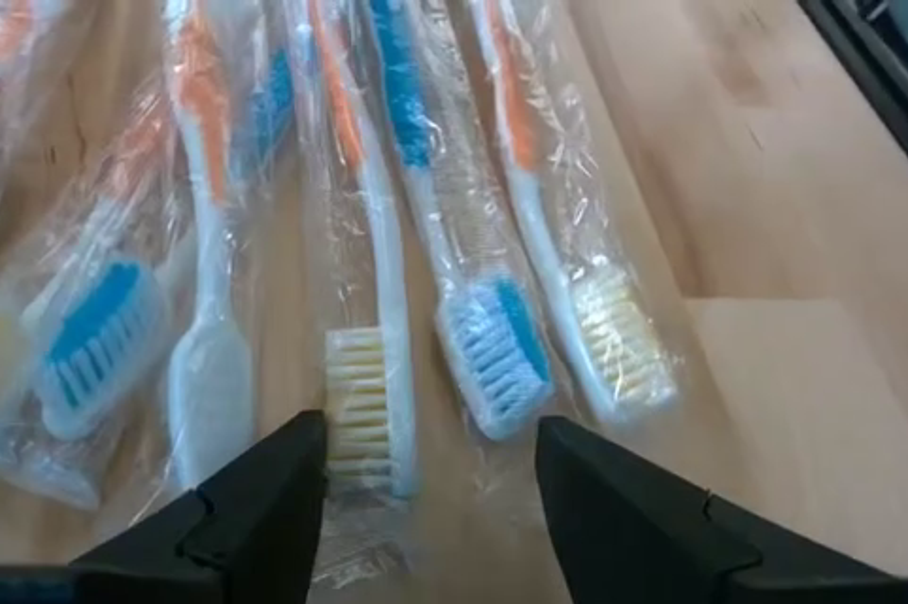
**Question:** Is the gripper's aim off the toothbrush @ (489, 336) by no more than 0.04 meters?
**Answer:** Yes

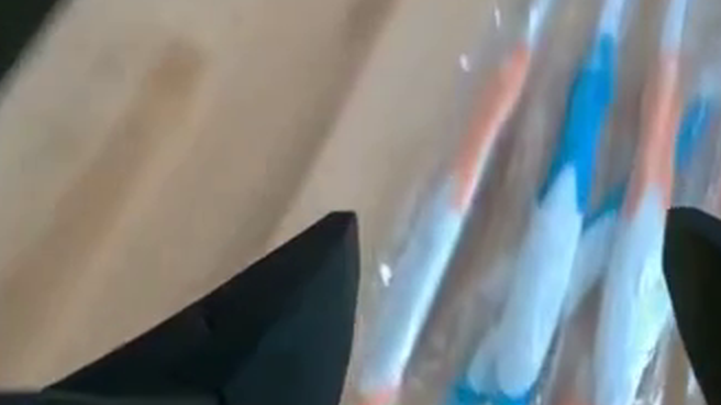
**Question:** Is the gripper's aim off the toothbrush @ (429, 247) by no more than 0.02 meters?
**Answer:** No

